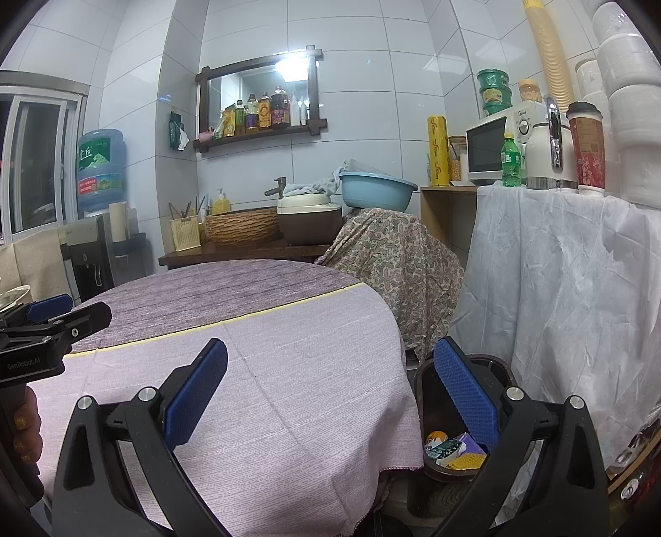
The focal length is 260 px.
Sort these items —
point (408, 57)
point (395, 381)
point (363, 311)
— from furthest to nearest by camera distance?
point (408, 57) > point (363, 311) > point (395, 381)

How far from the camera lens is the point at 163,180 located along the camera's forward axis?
1.019 m

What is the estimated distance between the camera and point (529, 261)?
0.452 metres

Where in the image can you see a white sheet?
(561, 289)

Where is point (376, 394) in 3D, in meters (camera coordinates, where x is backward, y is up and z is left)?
(-0.242, -0.130, -0.048)

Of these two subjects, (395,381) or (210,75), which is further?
(210,75)

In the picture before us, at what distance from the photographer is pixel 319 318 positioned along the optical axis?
0.412 meters

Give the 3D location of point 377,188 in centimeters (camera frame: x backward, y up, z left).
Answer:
(-98.0, 31.8, -18.6)

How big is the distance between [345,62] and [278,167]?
0.757m

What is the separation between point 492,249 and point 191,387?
740mm

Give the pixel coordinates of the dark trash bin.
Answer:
(423,398)

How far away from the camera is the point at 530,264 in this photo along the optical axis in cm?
44.6

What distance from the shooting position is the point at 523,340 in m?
0.424

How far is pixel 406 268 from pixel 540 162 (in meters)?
0.636

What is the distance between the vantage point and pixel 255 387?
0.846ft

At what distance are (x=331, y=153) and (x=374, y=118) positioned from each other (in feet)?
1.038

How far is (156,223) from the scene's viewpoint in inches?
40.24

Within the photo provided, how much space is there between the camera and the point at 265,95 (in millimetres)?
1161

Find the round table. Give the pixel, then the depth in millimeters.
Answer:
[288,373], 284 millimeters

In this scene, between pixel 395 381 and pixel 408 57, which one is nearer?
pixel 395 381
